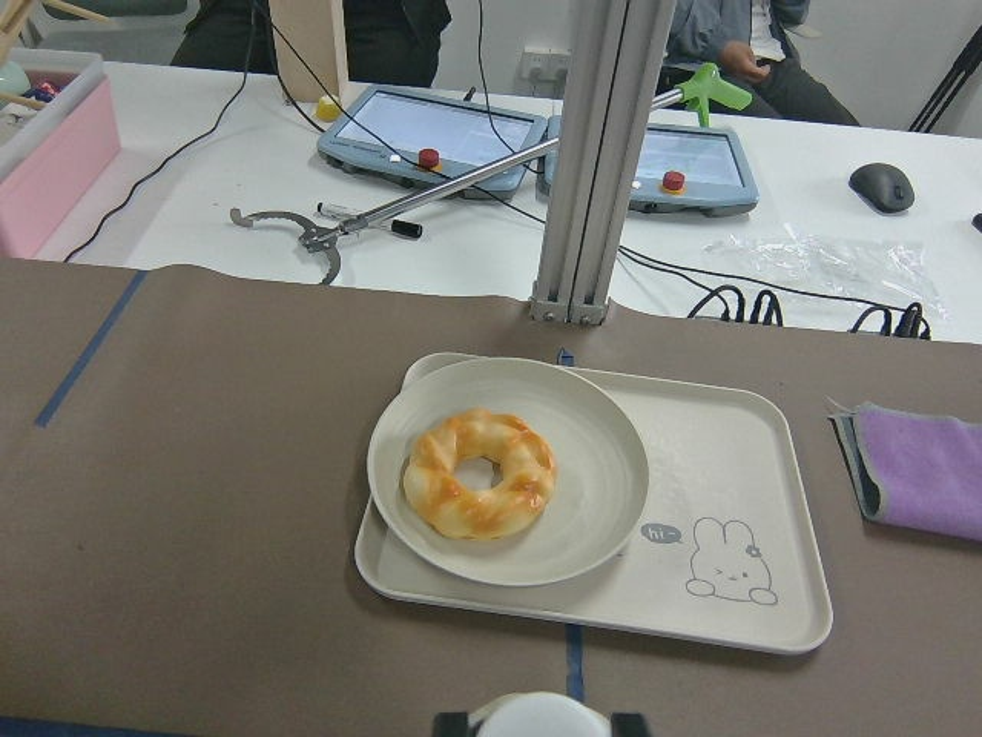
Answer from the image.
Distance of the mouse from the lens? Approx. 1.06 metres
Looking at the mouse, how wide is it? Approx. 0.09 metres
